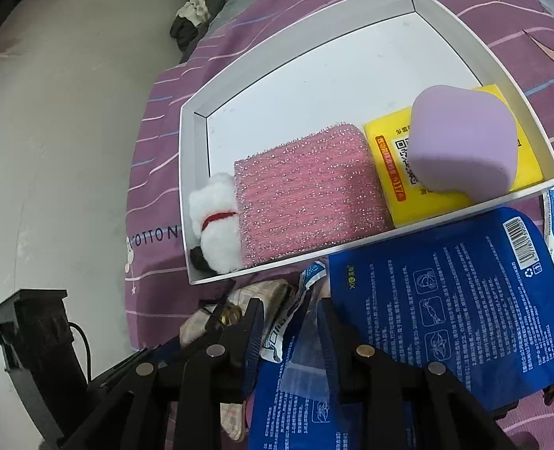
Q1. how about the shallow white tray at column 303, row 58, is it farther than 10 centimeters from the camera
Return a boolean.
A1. True

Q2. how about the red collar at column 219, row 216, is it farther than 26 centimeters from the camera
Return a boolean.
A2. False

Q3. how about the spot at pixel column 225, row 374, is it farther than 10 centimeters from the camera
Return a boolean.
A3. False

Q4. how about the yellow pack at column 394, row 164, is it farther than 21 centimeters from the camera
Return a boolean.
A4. False

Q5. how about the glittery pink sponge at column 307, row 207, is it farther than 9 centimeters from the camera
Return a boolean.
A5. True

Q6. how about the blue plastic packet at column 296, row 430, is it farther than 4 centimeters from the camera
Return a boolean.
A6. True

